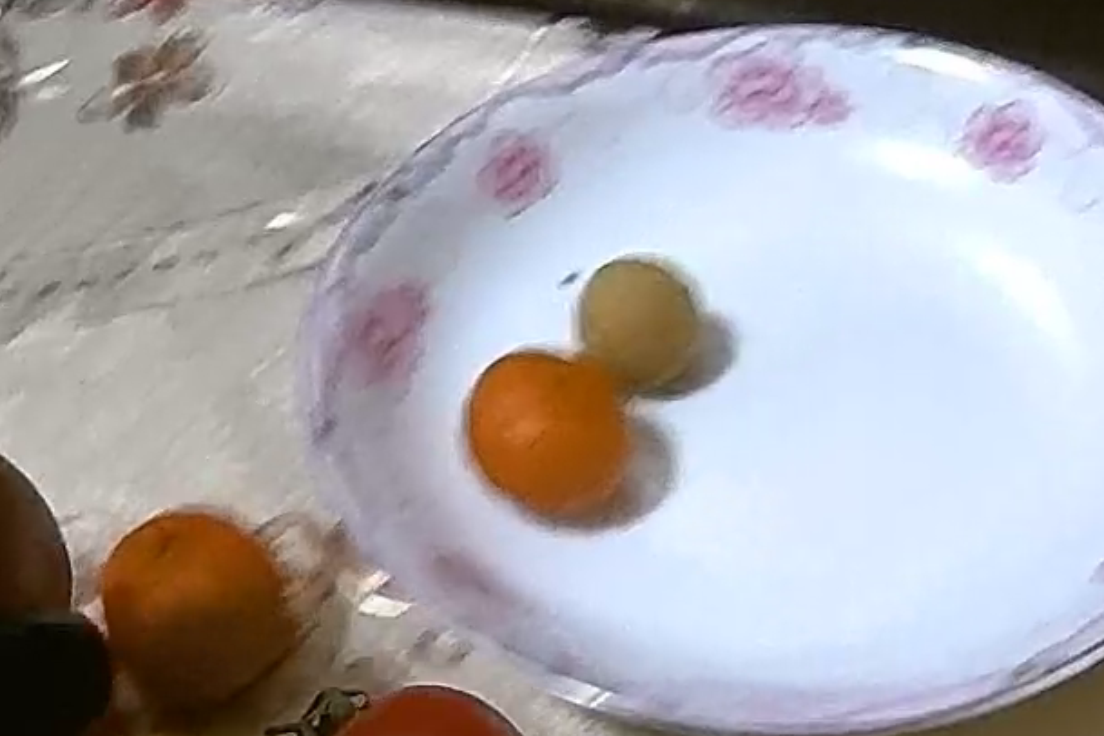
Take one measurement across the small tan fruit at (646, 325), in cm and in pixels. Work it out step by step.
Actual size: about 2.5 cm
Opposite edges: (592, 279), (691, 363)
Size in the image = sqrt((691 - 592)^2 + (363 - 279)^2) = 130 px
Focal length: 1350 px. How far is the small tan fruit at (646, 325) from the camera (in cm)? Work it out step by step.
Distance from the camera = focal length * actual size / size in the image = 1350 * 2.5 / 130 = 26.0 cm
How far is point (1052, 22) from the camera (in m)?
0.289
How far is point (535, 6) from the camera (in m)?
0.361
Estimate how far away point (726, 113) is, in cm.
29.9
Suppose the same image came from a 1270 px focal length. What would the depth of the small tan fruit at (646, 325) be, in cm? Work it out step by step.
Distance from the camera = focal length * actual size / size in the image = 1270 * 2.5 / 130 = 24.4 cm
